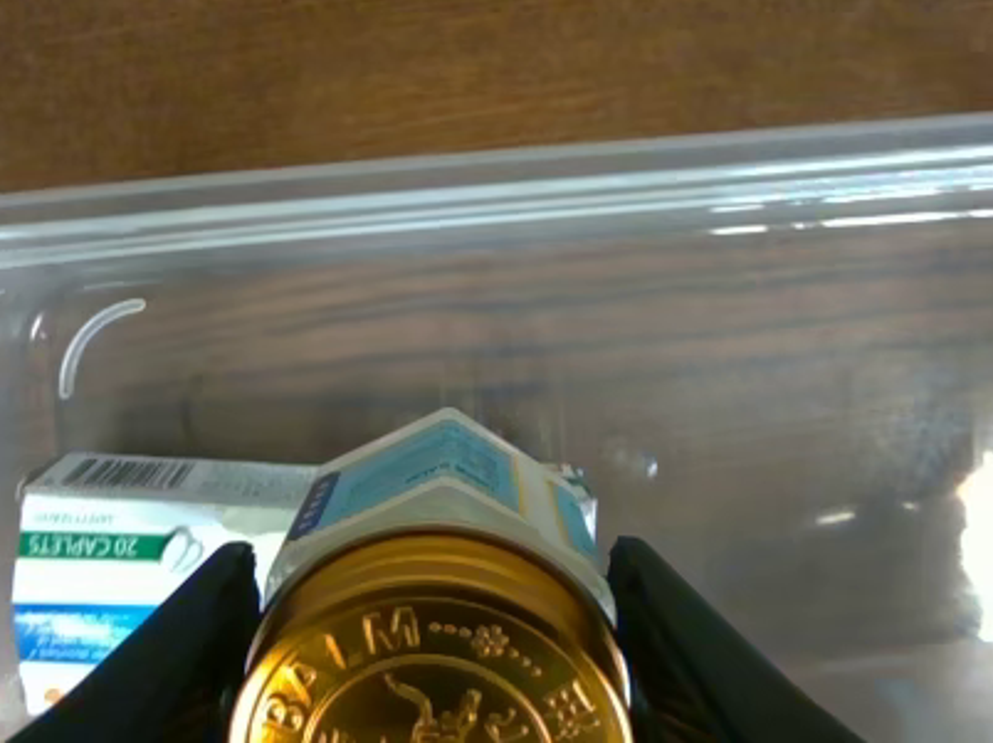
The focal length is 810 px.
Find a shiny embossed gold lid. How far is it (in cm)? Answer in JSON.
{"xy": [435, 643], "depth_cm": 7.2}
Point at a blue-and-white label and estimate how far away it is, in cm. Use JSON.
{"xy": [70, 633], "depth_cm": 16.5}
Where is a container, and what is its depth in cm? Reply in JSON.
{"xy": [853, 336], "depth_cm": 20.2}
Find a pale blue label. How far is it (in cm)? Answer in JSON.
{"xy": [443, 450], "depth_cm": 10.6}
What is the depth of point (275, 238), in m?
0.198
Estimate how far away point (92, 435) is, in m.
0.200
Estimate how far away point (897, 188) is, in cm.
20.1
